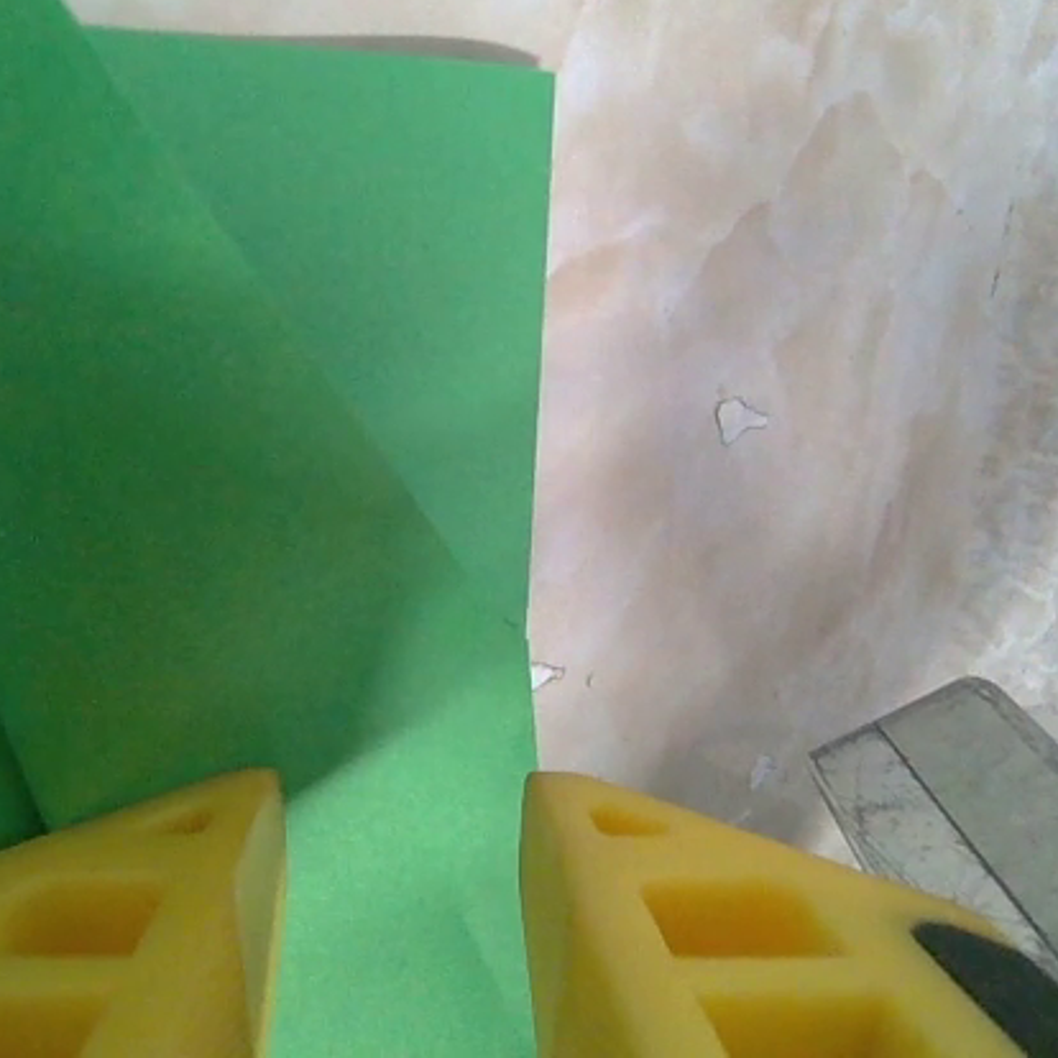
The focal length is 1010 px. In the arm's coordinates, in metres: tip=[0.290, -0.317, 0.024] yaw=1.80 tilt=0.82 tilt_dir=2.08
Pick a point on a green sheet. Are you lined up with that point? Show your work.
Green sheet: at (185, 305)
Going straight down, the gripper lands at: (360, 797)
Error right in the image ≈ -0.017 m
Error up in the image ≈ 0.048 m
Image right, in the arm's axes = (cos(yaw), sin(yaw)) = (cos(1.80), sin(1.80)) = (-0.227, 0.974)
Image up, in the arm's axes = (-sin(yaw), cos(yaw)) = (-0.974, -0.227)
Move = error right × image right + error up × image up = -0.017 × (-0.227, 0.974) + 0.048 × (-0.974, -0.227) = (-0.043, -0.027) m
Target = tip + move = (0.290, -0.317) + (-0.043, -0.027) = (0.247, -0.344) m
Distance to move = √((-0.043)² + (-0.027)²) = 0.051 m
Lined up (within 0.02 m)? 0.051 ≥ 0.02, so no
